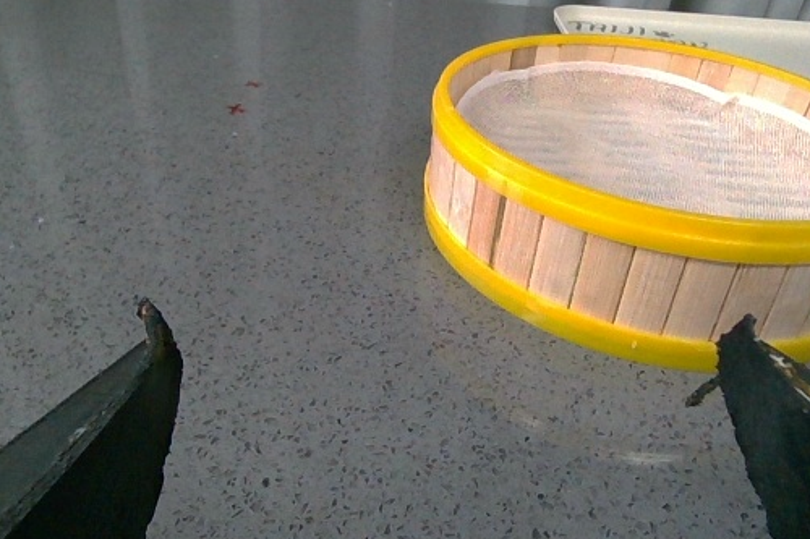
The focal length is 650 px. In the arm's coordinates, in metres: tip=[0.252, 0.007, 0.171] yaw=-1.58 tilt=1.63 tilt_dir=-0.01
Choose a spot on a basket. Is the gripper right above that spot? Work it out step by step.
Basket: pixel (637, 279)
Going straight down, the gripper lands: below the picture
Error right in the picture: about 0.084 m
Error up in the picture: about 0.117 m
Picture right, in the arm's axes = (cos(yaw), sin(yaw)) = (cos(-1.58), sin(-1.58)) = (-0.009, -1.000)
Picture up, in the arm's axes = (-sin(yaw), cos(yaw)) = (1.000, -0.009)
Move = error right * picture right + error up * picture up = 0.084 * (-0.009, -1.000) + 0.117 * (1.000, -0.009) = (0.116, -0.085) m
Target = tip + move = (0.252, 0.007) + (0.116, -0.085) = (0.368, -0.078) m
Length of the move = sqrt(0.116^2 + (-0.085)^2) = 0.144 m
Lined up (within 0.02 m)? 0.144 >= 0.02, so no
